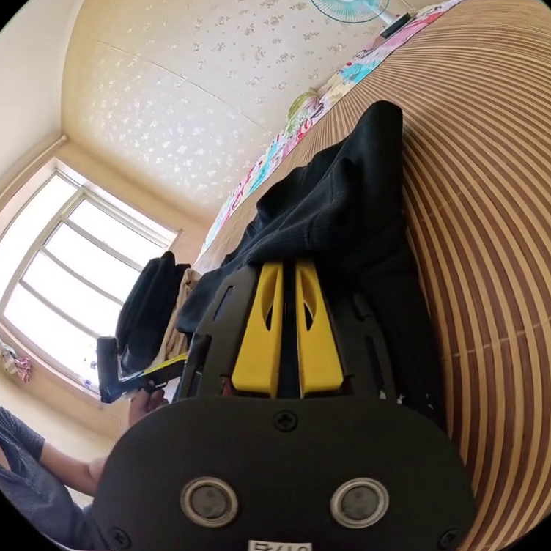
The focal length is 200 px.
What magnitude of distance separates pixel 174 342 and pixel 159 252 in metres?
1.937

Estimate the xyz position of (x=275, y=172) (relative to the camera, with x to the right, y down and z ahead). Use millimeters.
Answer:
(-2, -346, 635)

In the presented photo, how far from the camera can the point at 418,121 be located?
0.467 feet

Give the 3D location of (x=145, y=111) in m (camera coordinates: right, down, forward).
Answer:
(-1.122, -1.345, 1.173)

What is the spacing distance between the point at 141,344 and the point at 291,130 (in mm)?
1063

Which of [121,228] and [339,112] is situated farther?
[121,228]

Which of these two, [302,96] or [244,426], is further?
[302,96]

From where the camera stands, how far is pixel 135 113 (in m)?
1.179

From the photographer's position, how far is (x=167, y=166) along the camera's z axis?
1638mm

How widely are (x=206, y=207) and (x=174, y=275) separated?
5.324ft

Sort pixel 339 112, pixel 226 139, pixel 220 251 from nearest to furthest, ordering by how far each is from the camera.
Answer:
pixel 339 112, pixel 220 251, pixel 226 139

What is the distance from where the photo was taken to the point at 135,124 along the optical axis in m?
1.272

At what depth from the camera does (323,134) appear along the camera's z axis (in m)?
0.398

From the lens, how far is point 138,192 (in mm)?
1880

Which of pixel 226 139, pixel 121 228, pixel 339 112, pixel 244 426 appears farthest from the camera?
pixel 121 228

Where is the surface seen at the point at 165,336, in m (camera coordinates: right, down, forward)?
(-0.296, 0.165, 0.494)

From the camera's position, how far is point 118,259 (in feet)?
5.835

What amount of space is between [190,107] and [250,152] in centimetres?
60.6

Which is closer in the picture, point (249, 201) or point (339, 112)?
point (339, 112)

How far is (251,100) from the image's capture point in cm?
105.5

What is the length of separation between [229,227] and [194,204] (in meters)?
1.469

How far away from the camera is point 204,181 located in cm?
172.8

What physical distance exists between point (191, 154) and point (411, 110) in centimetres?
181.6
